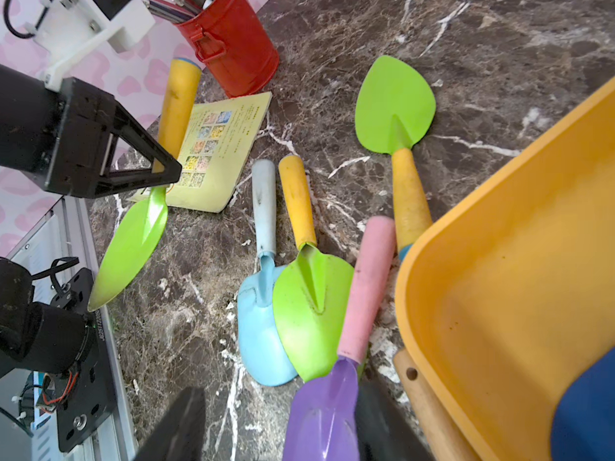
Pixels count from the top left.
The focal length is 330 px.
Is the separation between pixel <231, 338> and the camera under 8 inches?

No.

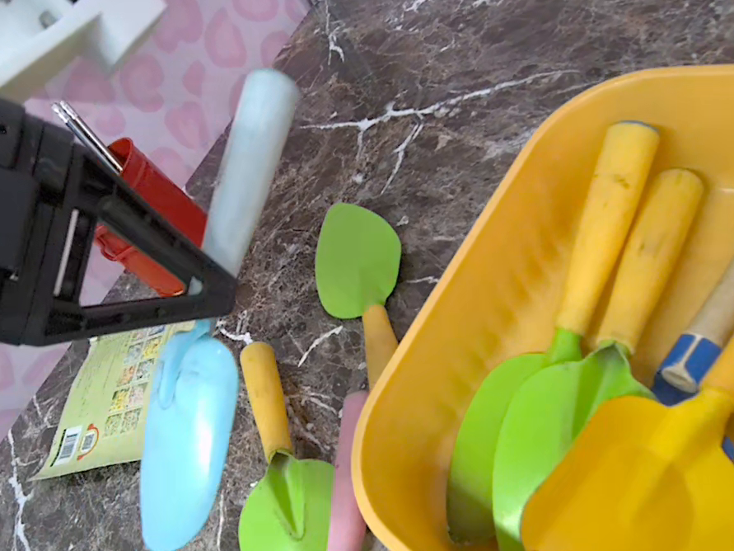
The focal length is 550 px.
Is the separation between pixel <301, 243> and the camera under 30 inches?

Yes.

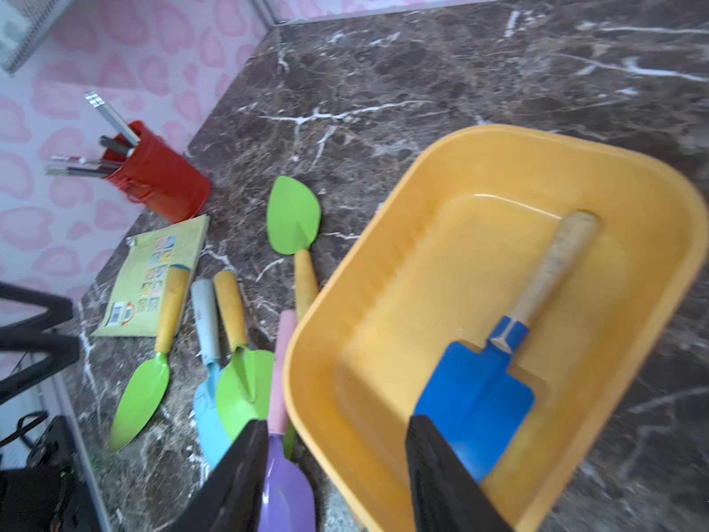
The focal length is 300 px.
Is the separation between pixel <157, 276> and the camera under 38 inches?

Yes.

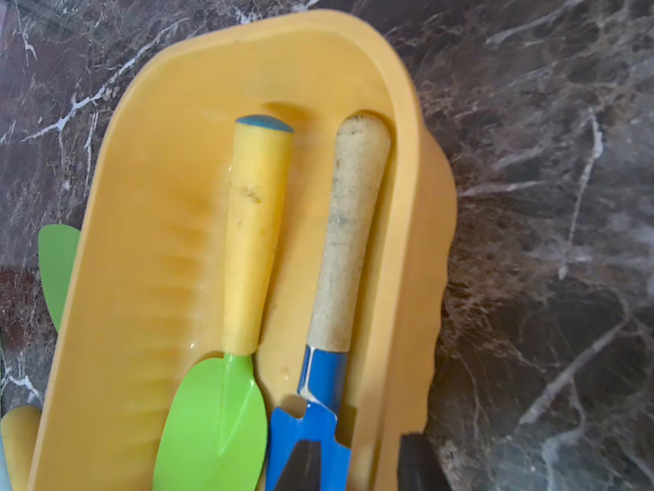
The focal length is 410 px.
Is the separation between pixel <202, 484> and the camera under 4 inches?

No.

